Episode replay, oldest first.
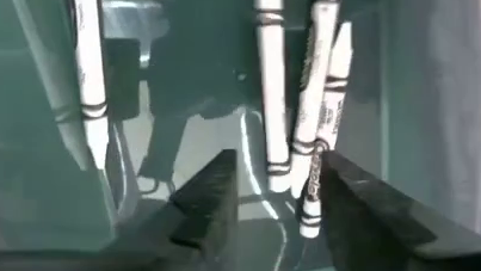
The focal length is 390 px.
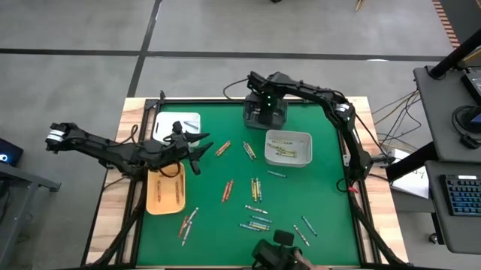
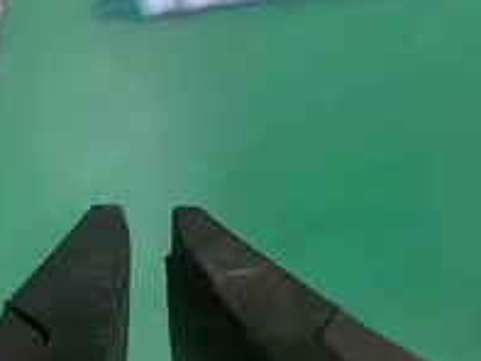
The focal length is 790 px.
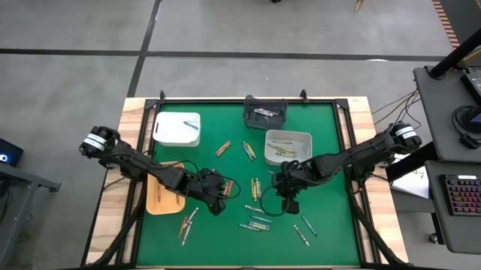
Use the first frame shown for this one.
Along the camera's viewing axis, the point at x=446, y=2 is 0.15 metres out.
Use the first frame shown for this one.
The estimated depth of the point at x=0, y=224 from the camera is 0.17 metres.
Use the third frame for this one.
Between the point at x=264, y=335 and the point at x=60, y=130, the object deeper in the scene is the point at x=60, y=130.
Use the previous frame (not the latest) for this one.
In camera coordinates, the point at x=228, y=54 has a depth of 0.20 metres.
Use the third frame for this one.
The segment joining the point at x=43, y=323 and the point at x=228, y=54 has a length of 0.14 metres.
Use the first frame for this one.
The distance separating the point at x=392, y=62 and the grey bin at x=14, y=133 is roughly 0.16 metres.
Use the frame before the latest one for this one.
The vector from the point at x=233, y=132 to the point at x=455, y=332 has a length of 0.07 metres.
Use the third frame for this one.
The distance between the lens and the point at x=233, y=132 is 0.20 metres.
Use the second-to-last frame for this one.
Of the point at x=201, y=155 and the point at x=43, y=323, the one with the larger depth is the point at x=201, y=155.
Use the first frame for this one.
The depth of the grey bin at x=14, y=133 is 0.16 metres.
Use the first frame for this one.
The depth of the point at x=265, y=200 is 0.17 metres.
